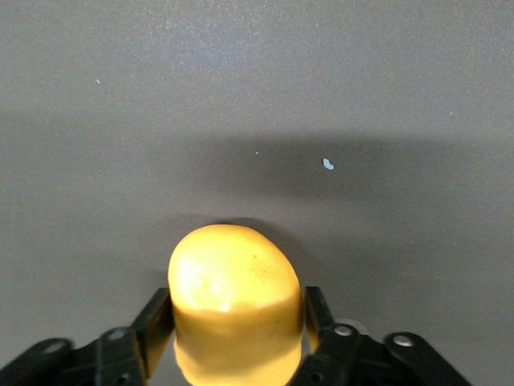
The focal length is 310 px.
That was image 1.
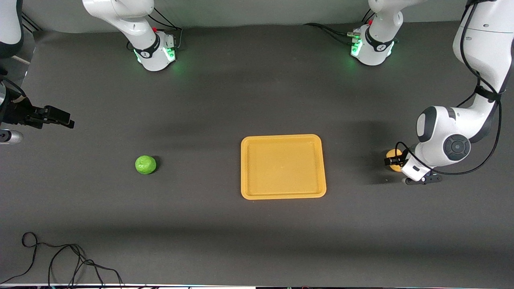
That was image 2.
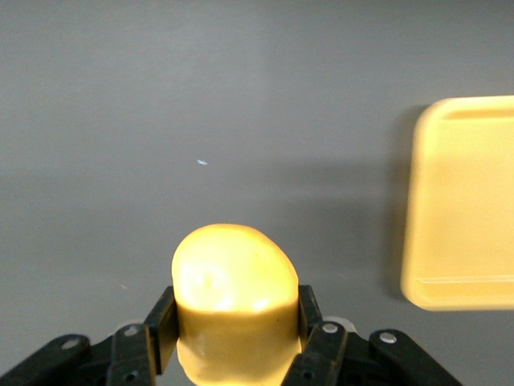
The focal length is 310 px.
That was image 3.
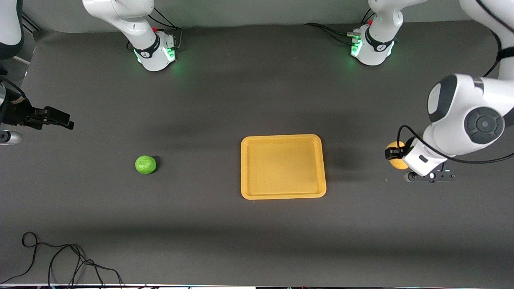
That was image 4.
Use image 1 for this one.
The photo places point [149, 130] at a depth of 15.2 cm.
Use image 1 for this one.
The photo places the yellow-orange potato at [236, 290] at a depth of 13.0 cm.
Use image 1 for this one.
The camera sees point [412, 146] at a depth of 14.9 cm.
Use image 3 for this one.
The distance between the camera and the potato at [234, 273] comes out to 13.6 cm.
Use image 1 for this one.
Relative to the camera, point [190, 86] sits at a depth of 14.5 cm.
